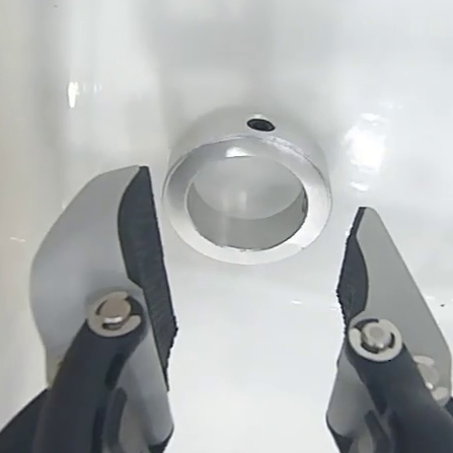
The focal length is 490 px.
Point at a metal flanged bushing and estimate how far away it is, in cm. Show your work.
Pixel: (247, 190)
Edges: (164, 186), (329, 186)
Size in pixels = 329 - 164 = 165 px
Real size ≈ 5.0 cm
Distance from the camera = focal length * real size / size in pixels = 490 * 5.0 / 165 = 14.8 cm
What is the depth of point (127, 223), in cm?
10.9
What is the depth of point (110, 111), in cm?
14.1
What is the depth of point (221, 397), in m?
0.244
